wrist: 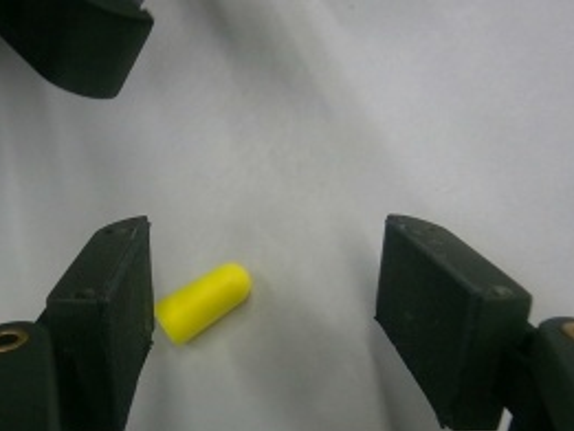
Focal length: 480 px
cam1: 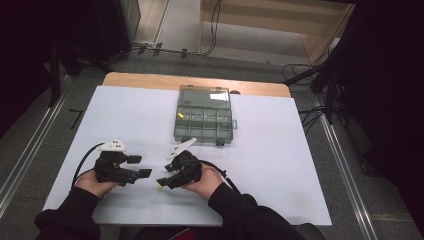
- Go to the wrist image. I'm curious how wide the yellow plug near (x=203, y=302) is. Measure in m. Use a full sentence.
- The yellow plug near (x=203, y=302) measures 0.011 m across.
